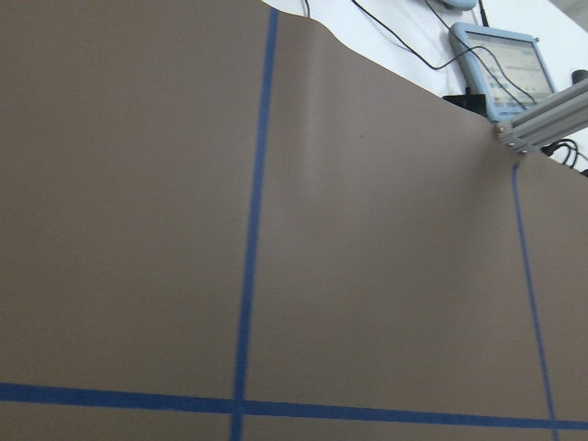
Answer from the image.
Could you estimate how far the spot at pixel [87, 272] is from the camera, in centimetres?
Approx. 29.4 centimetres.
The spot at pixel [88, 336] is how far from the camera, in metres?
Approx. 0.283 metres.
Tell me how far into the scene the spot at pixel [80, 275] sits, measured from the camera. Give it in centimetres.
Approx. 29.1 centimetres.
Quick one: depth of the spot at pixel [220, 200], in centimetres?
Approx. 36.3 centimetres.
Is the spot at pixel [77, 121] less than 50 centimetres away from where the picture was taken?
Yes.
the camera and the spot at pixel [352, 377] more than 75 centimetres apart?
No.
